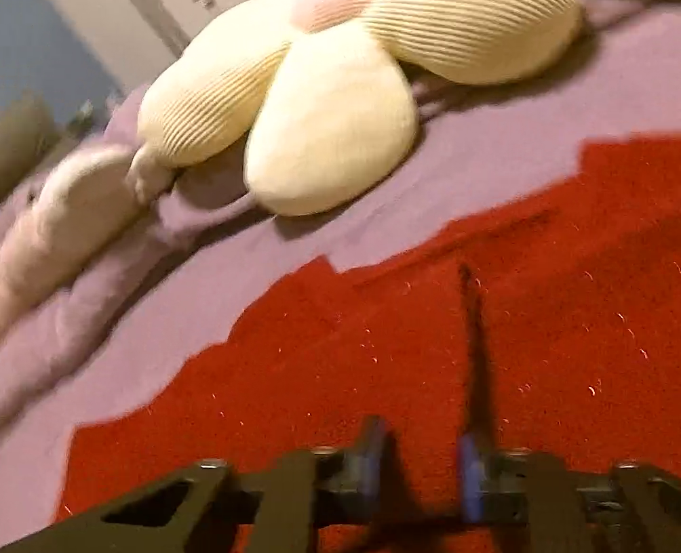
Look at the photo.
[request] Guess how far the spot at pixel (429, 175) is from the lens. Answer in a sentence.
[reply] The scene depth at the spot at pixel (429, 175) is 0.36 m.
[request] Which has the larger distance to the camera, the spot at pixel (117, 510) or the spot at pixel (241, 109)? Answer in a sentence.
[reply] From the camera's viewpoint, the farther of the spot at pixel (117, 510) and the spot at pixel (241, 109) is the spot at pixel (241, 109).
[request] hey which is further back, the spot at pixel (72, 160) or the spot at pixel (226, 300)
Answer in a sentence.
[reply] Between the spot at pixel (226, 300) and the spot at pixel (72, 160), the one that lies farther from the camera is the spot at pixel (72, 160).
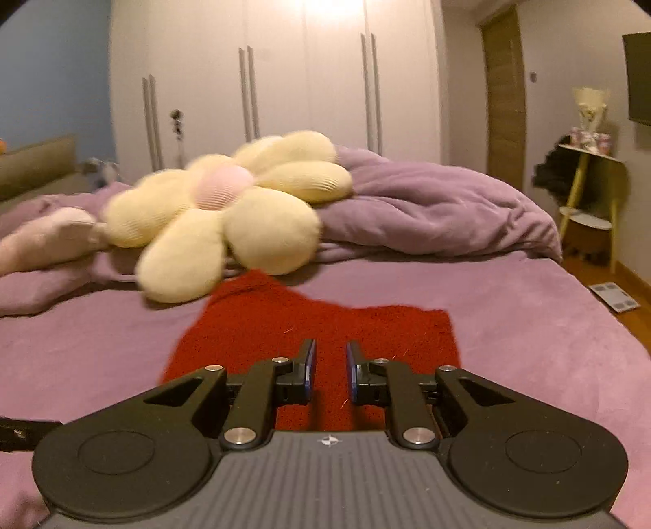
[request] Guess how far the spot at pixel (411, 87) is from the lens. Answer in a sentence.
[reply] The scene depth at the spot at pixel (411, 87) is 1.59 m.
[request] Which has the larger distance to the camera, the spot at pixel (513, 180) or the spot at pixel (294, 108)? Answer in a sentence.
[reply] From the camera's viewpoint, the farther of the spot at pixel (513, 180) and the spot at pixel (294, 108) is the spot at pixel (513, 180).
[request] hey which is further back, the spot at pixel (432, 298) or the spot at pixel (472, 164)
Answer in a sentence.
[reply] Between the spot at pixel (472, 164) and the spot at pixel (432, 298), the one that lies farther from the camera is the spot at pixel (472, 164).
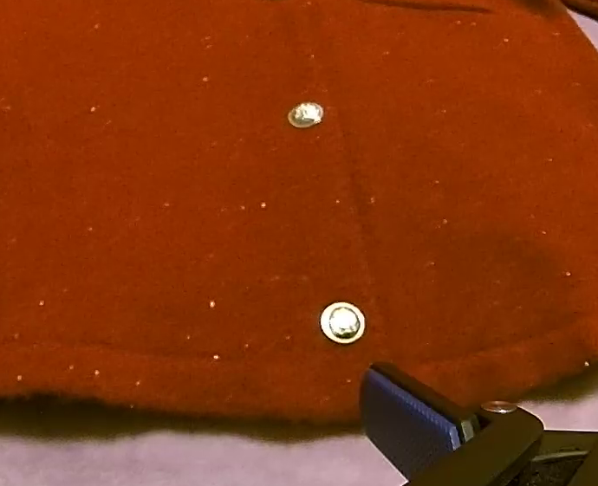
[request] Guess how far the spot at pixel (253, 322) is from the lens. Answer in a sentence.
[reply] The scene depth at the spot at pixel (253, 322) is 0.26 m.
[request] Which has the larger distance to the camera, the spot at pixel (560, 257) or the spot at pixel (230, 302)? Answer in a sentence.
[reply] From the camera's viewpoint, the farther of the spot at pixel (560, 257) and the spot at pixel (230, 302) is the spot at pixel (560, 257).
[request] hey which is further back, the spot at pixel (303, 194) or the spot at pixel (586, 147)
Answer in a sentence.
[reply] Between the spot at pixel (586, 147) and the spot at pixel (303, 194), the one that lies farther from the camera is the spot at pixel (586, 147).
